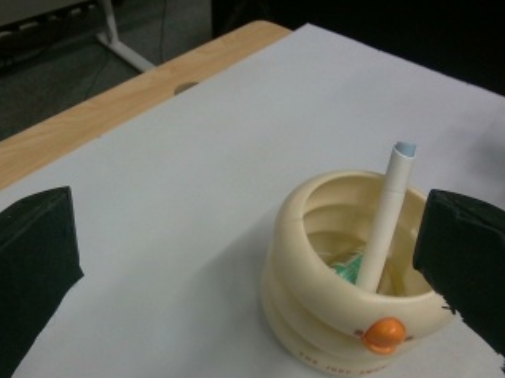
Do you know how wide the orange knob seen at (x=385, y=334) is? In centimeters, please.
1.8 cm
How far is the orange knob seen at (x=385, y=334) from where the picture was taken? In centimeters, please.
15.3 cm
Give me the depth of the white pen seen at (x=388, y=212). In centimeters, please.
16.8 cm
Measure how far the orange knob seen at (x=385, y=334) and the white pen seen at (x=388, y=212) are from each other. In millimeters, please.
56 mm
